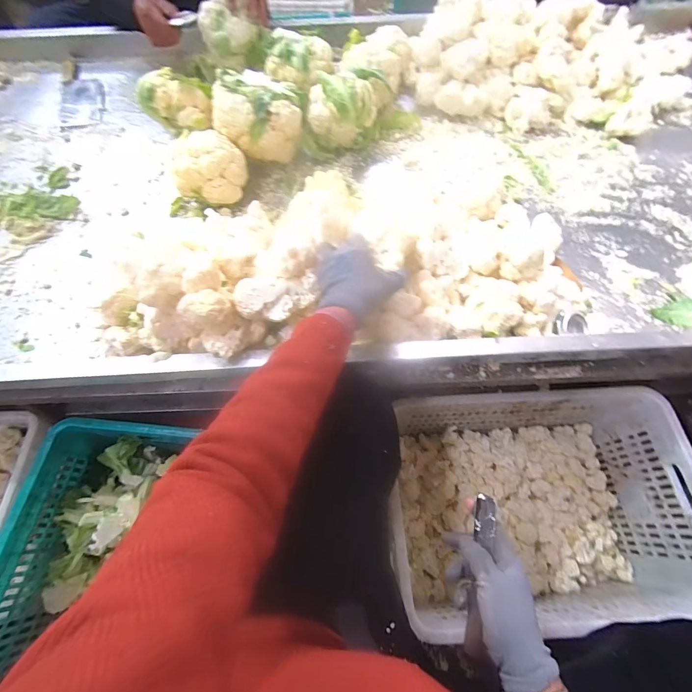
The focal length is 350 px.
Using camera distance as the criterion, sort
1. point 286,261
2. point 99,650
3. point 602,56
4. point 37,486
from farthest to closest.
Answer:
point 602,56 > point 37,486 > point 286,261 > point 99,650

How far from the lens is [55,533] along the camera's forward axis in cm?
64.6

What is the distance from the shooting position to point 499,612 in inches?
13.52

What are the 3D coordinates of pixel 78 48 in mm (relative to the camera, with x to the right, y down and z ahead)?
(-762, -849, 1008)

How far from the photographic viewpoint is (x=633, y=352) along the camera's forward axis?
527 mm

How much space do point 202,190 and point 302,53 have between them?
0.421m

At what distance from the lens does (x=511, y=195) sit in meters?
0.760

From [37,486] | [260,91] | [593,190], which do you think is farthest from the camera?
[593,190]

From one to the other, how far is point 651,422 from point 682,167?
59.7 centimetres

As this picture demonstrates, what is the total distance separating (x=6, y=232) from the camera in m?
0.728

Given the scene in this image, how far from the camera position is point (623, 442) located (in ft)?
2.403

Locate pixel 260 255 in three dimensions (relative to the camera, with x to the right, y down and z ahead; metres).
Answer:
(-0.134, -0.141, 0.553)

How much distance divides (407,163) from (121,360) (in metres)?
0.700

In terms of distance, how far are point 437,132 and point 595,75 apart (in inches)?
17.10

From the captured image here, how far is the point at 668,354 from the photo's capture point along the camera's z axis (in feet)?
1.817

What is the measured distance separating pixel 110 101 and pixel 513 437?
1.345 meters

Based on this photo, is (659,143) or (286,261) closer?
(286,261)

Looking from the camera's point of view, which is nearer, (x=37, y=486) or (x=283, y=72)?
(x=37, y=486)

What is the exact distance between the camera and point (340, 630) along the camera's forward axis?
0.351 meters

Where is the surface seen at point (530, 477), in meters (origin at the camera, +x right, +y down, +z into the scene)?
(0.398, 0.283, 0.762)

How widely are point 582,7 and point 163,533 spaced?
1.347 metres

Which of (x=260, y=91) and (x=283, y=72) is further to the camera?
(x=283, y=72)

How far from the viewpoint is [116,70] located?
98.9 centimetres
